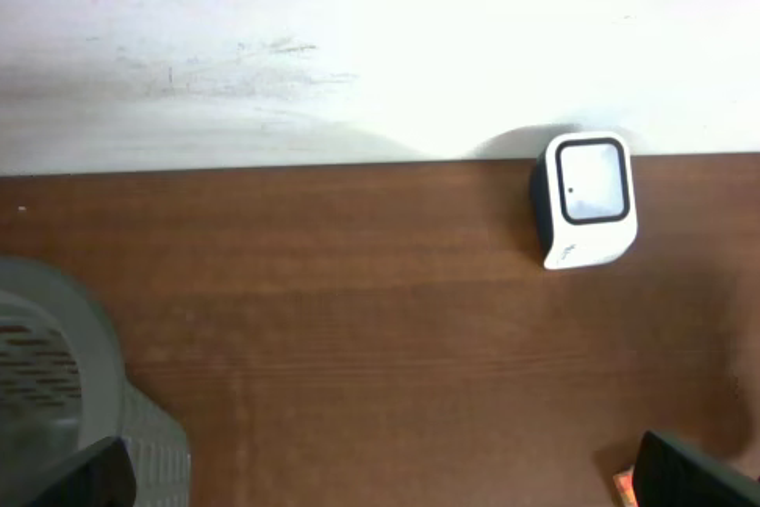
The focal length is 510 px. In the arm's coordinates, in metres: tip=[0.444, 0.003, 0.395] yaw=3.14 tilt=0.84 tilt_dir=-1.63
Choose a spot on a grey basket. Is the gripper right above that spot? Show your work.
Grey basket: pixel (8, 390)
Where the gripper would land: (357, 479)
Offset right in the picture ≈ -0.278 m
Offset up in the picture ≈ 0.062 m
Picture right, in the arm's axes = (cos(yaw), sin(yaw)) = (cos(3.14), sin(3.14)) = (-1.000, 0.002)
Picture up, in the arm's axes = (-sin(yaw), cos(yaw)) = (-0.002, -1.000)
Move = offset right × picture right + offset up × picture up = -0.278 × (-1.000, 0.002) + 0.062 × (-0.002, -1.000) = (0.278, -0.063) m
New position = tip + move = (0.444, 0.003) + (0.278, -0.063) = (0.722, -0.060) m
Distance to move = √(0.278² + (-0.063)²) = 0.285 m
Lined up (within 0.02 m)? 0.285 ≥ 0.02, so no
